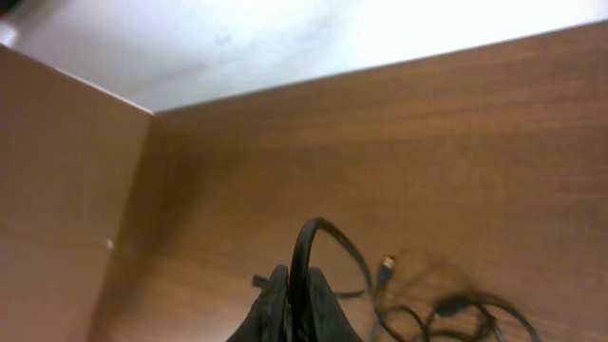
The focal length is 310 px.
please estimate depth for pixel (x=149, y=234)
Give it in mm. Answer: 818 mm.
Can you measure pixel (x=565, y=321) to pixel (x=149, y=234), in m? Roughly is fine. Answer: 0.85 m.
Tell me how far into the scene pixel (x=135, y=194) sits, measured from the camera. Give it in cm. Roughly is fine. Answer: 91 cm.
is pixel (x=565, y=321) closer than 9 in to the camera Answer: No.
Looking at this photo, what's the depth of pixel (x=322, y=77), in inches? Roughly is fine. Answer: 26 in.
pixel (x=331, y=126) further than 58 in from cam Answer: No.
